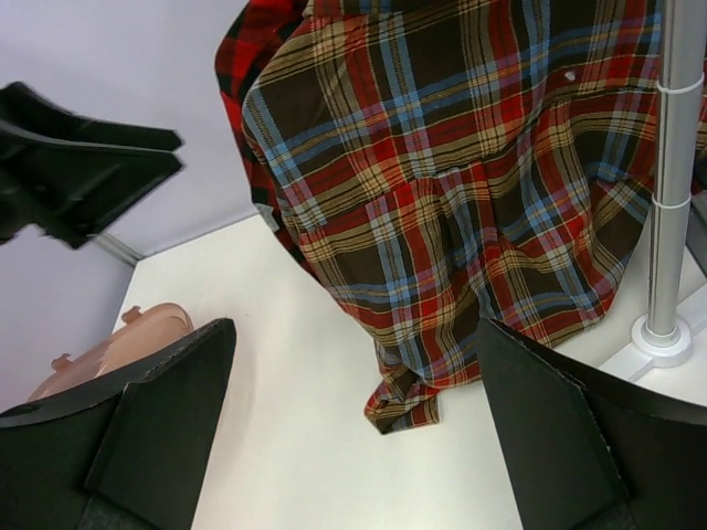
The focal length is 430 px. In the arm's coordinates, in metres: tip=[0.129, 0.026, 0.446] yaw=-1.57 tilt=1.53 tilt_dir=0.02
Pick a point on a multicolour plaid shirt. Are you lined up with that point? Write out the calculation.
Multicolour plaid shirt: at (457, 149)
Where the gripper would land if lowered vertically: (537, 509)
Offset right in the picture ≈ 0.035 m (as if seen from straight overhead; perspective puts the point's pixel left of the landing spot)
Offset up in the picture ≈ 0.242 m
Picture right, in the arm's axes = (cos(yaw), sin(yaw)) = (cos(-1.57), sin(-1.57)) = (0.001, -1.000)
Picture up, in the arm's axes = (-sin(yaw), cos(yaw)) = (1.000, 0.001)
Move = offset right * picture right + offset up * picture up = 0.035 * (0.001, -1.000) + 0.242 * (1.000, 0.001) = (0.242, -0.035) m
Goal = tip + move = (0.129, 0.026) + (0.242, -0.035) = (0.371, -0.009) m
Distance to move = sqrt(0.242^2 + (-0.035)^2) = 0.245 m
Lined up (within 0.02 m)? 0.245 >= 0.02, so no
